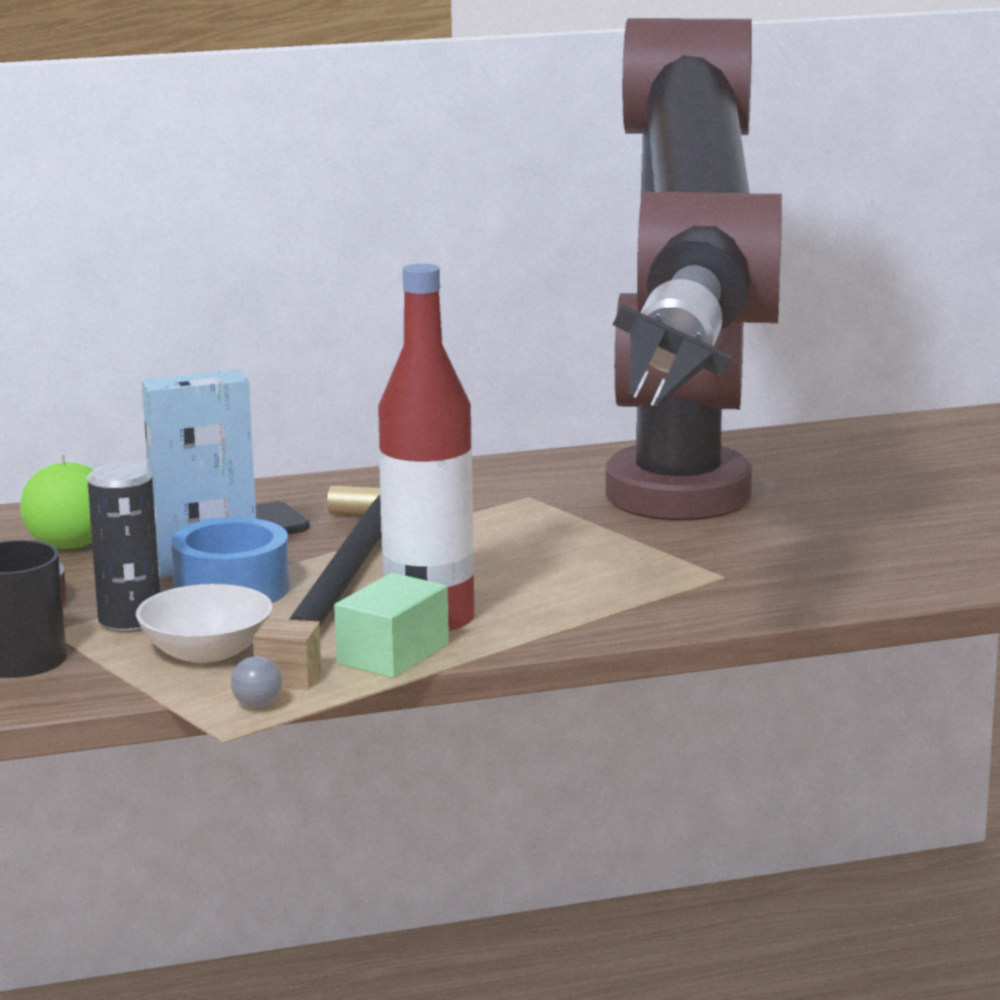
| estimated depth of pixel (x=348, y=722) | 8.6 feet |
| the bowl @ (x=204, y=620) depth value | 6.4 feet |
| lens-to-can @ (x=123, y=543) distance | 6.3 feet |
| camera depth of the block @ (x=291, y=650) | 6.0 feet |
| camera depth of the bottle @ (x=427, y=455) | 6.2 feet |
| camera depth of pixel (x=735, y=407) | 7.2 feet |
